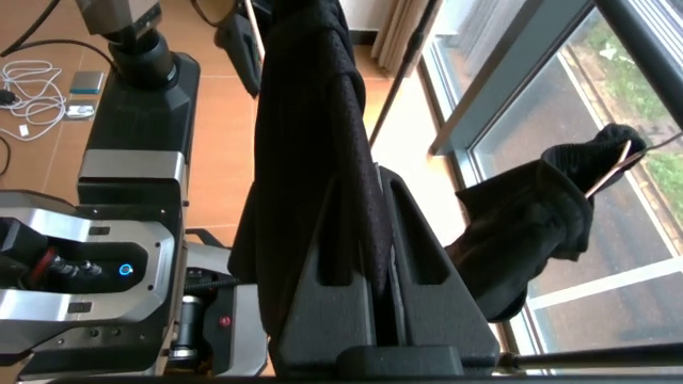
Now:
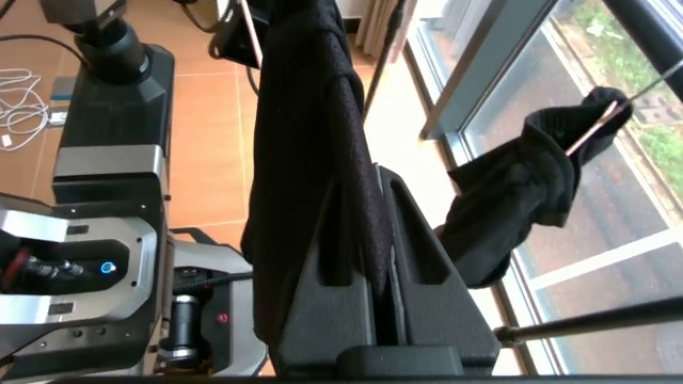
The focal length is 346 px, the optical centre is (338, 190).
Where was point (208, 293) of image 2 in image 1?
[212, 296]
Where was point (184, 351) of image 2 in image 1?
[184, 351]
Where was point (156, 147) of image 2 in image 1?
[178, 154]
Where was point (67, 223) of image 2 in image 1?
[90, 224]
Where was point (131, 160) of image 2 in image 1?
[154, 166]
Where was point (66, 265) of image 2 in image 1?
[87, 265]
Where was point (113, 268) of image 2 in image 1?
[131, 270]
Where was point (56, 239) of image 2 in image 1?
[78, 239]
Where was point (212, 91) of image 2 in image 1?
[227, 93]
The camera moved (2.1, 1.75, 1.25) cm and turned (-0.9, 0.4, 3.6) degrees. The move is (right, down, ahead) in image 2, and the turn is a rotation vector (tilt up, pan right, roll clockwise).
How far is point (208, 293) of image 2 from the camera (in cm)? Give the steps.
In image 1: (212, 296)
Lens distortion: small
Corrected for the turn = (212, 296) rotated by (0.9, -0.4, -3.6) degrees = (217, 298)
Shift in x = 217 - 208 = 9 px, too small to triangulate
Depth by eye: about 105.7 cm
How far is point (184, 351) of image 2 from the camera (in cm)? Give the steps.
In image 1: (184, 351)
Lens distortion: small
Corrected for the turn = (184, 351) rotated by (0.9, -0.4, -3.6) degrees = (192, 354)
Shift in x = 192 - 184 = 8 px, too small to triangulate
Depth by eye: about 99.7 cm
